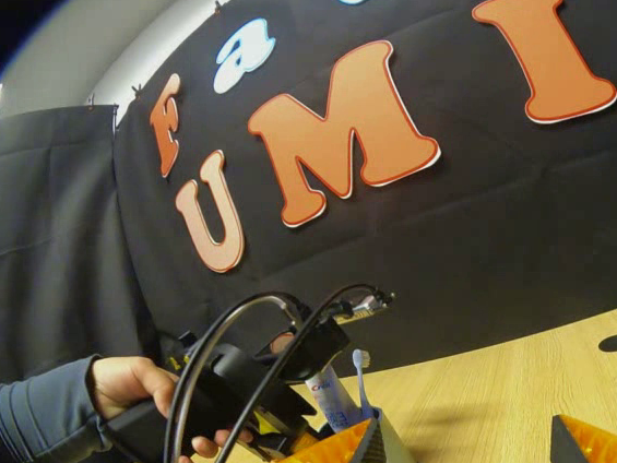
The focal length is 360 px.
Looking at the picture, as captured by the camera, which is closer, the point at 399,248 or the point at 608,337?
the point at 608,337

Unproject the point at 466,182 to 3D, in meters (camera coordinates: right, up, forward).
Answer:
(0.250, 0.095, 0.523)

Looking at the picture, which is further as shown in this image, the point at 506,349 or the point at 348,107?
the point at 348,107

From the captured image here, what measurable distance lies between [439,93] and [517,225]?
29.1 centimetres

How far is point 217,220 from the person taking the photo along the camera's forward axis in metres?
0.936

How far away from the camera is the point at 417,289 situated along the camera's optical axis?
1.997 feet

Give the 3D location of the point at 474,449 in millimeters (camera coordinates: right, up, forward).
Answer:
(154, -267, 276)

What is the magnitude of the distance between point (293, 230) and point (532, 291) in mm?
498

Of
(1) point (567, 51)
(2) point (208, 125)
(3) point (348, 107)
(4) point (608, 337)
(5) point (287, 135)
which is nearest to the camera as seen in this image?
(4) point (608, 337)

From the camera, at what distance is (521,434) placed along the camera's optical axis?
25.7 cm

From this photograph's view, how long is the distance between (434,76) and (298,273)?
1.714ft

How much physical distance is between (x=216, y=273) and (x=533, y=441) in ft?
2.880

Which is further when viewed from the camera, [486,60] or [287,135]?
[287,135]

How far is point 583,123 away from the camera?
0.391 meters

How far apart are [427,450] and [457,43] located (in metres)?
0.711

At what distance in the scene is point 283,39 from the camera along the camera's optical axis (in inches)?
29.65

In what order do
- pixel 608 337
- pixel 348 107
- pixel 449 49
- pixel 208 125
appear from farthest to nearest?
1. pixel 208 125
2. pixel 348 107
3. pixel 449 49
4. pixel 608 337

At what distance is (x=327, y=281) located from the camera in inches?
28.67

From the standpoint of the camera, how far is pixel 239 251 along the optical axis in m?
0.886

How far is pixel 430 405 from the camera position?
43.1 cm

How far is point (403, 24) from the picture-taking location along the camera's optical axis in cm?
56.2

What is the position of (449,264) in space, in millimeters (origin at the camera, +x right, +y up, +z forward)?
(241, -64, 564)

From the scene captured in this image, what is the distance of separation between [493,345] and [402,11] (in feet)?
2.527
